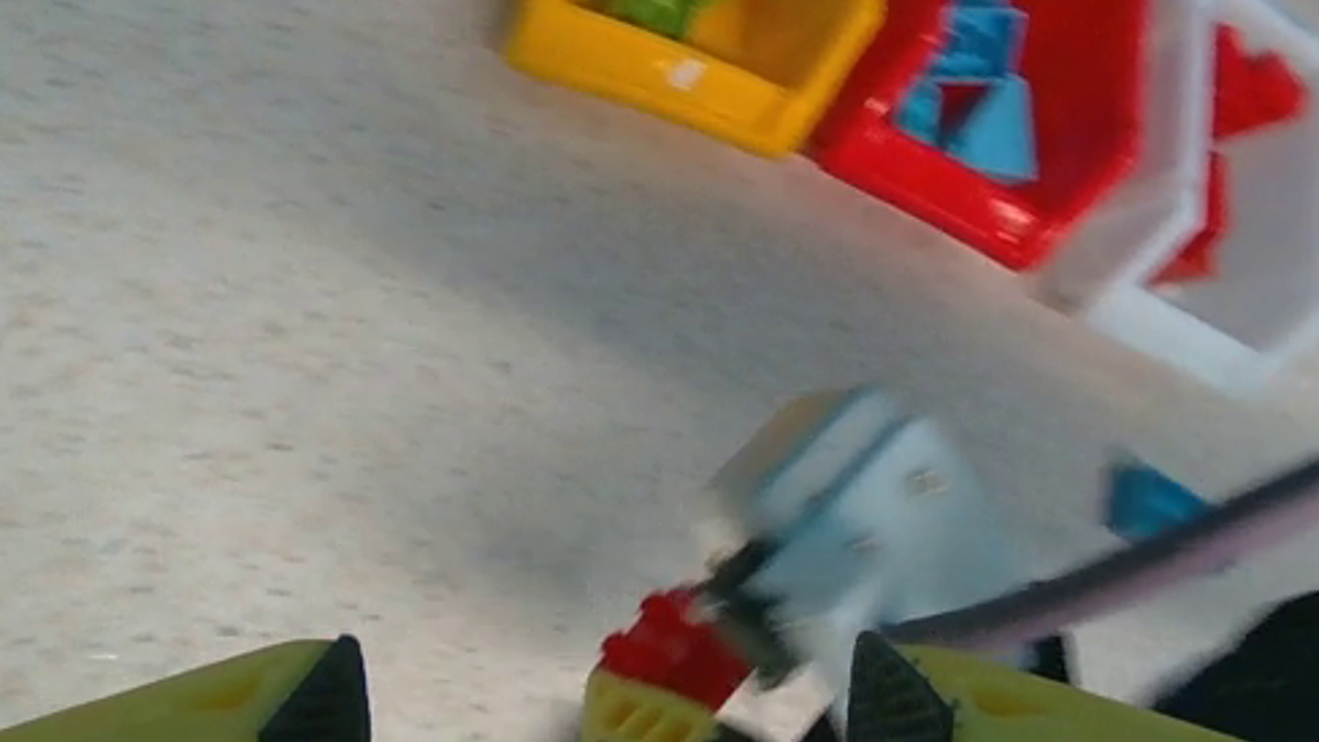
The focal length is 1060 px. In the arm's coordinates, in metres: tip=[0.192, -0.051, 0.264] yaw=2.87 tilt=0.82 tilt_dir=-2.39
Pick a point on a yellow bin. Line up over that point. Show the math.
Yellow bin: pixel (767, 58)
Spot straight below the gripper: (192, 572)
Offset right in the picture ≈ 0.197 m
Offset up in the picture ≈ 0.197 m
Picture right, in the arm's axes = (cos(yaw), sin(yaw)) = (cos(2.87), sin(2.87)) = (-0.963, 0.268)
Picture up, in the arm's axes = (-sin(yaw), cos(yaw)) = (-0.268, -0.963)
Move = offset right · picture right + offset up · picture up = 0.197 · (-0.963, 0.268) + 0.197 · (-0.268, -0.963) = (-0.243, -0.137) m
Goal = tip + move = (0.192, -0.051) + (-0.243, -0.137) = (-0.051, -0.188) m
Distance to move = √((-0.243)² + (-0.137)²) = 0.279 m
Lined up to begin with (within 0.02 m)? 0.279 ≥ 0.02, so no
